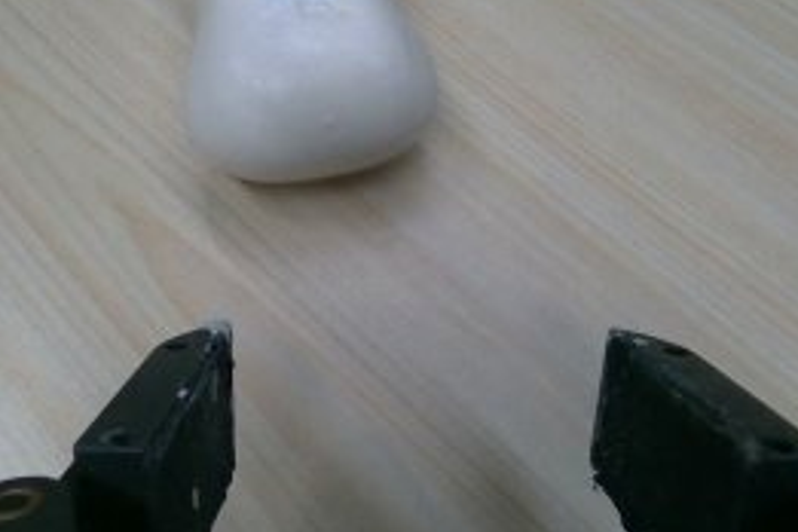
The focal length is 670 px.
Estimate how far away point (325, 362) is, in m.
0.134
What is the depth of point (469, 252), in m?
0.143
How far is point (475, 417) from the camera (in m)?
0.130
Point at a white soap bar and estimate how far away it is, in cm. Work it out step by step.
Pixel: (313, 77)
Edges: (191, 70), (432, 70)
Size in the image = 432 - 191 = 241 px
True size ≈ 4.7 cm
Distance from the camera = focal length × true size / size in the image = 670 × 4.7 / 241 = 13.1 cm
